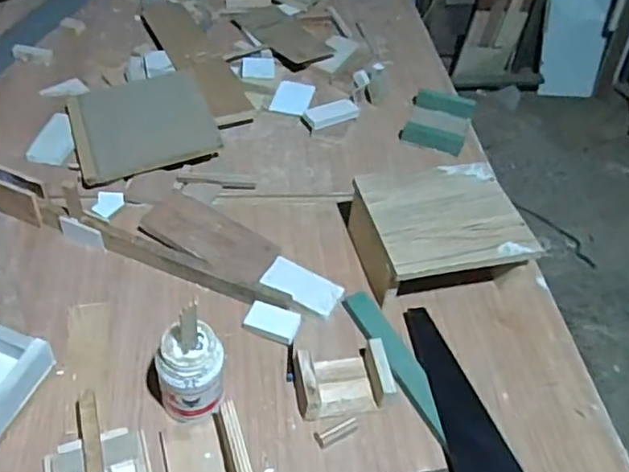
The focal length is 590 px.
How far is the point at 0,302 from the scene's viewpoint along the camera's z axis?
2.633 feet

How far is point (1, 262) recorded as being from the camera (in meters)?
0.853

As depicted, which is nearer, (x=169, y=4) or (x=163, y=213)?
(x=163, y=213)

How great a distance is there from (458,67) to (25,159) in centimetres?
190.6

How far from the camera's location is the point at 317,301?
0.854 meters

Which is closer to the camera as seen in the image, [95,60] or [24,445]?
[24,445]

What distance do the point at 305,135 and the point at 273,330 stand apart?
44.0 centimetres

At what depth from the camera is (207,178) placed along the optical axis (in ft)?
3.276

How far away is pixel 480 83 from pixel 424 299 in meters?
1.731

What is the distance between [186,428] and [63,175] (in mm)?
503

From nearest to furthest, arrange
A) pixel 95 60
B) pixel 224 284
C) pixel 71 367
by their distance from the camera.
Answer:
pixel 71 367 → pixel 224 284 → pixel 95 60

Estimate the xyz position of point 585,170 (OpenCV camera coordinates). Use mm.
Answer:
(918, -224, 2058)

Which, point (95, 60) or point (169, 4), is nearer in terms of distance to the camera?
point (95, 60)

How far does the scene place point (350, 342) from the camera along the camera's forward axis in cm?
83.4

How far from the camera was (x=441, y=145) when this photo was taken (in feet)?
3.676

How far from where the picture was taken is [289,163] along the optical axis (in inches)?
41.58

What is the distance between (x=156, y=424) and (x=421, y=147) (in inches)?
27.16

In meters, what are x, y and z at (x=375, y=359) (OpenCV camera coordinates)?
(0.078, 0.160, 0.780)

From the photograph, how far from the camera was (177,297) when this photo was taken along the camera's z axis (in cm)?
85.4

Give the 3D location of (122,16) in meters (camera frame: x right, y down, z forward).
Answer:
(-0.442, -0.507, 1.304)

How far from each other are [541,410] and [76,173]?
2.624ft

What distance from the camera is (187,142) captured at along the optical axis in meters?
0.978

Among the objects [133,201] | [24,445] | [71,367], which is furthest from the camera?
[133,201]
